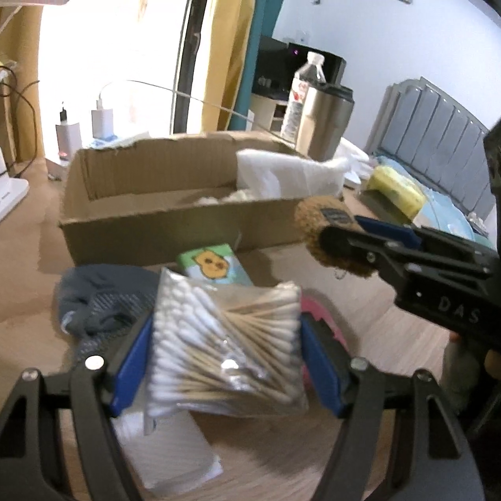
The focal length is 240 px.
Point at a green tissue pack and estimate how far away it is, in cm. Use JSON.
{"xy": [215, 268], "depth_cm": 18.6}
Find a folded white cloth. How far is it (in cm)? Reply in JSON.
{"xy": [172, 453], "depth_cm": 10.1}
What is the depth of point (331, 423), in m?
0.132
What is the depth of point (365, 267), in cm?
12.9
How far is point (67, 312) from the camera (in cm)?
13.6
